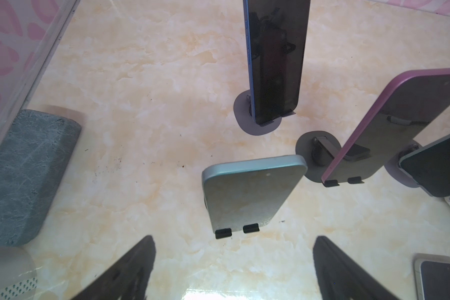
**Question:** Based on this photo, does the end effector appear left of the dark round stand near <247, 124>? Write 1 for yes and 0 for no.
**Answer:** 1

**Question:** To get to the phone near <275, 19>, which way along the depth axis does the dark round stand near <247, 124> move, closer to the camera or farther from it?
**Answer:** Closer.

**Question:** Looking at this wrist camera image, in which direction, left or right, would the phone have to be shifted to sit in line with the gripper?
**Answer:** Left.

**Question:** Toward the dark round stand near <247, 124>, does the phone need to move up or down in the image?
**Answer:** Down.

